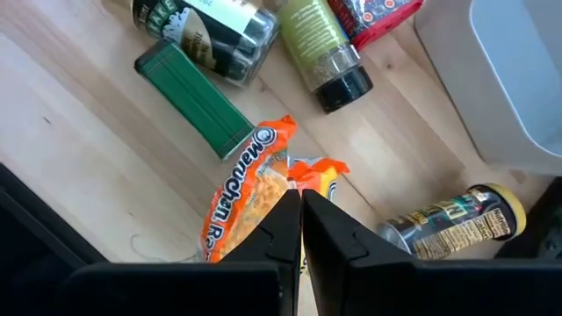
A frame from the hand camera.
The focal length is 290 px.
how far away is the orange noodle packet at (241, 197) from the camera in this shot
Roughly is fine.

14 cm

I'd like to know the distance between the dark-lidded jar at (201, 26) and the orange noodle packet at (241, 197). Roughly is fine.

12 cm

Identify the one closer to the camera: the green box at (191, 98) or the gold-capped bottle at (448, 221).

The green box

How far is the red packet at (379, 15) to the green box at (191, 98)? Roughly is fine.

15 cm

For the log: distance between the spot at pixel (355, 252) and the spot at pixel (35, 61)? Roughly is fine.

27 cm

